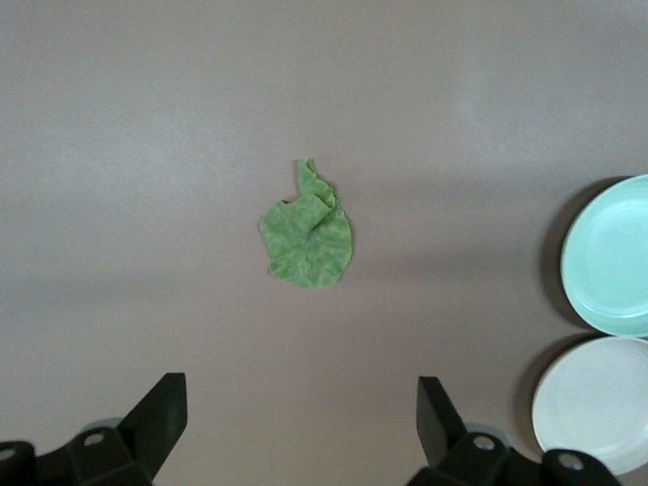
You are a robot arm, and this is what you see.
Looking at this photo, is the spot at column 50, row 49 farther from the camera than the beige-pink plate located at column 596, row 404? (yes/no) no
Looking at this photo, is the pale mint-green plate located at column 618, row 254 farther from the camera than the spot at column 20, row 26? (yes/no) yes
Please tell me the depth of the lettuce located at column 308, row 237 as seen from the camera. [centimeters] 45.9 cm
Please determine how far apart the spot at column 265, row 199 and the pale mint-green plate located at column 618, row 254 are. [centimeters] 43.4 cm
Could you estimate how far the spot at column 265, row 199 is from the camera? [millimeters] 458 mm
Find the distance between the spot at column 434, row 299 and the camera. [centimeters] 48.8 cm
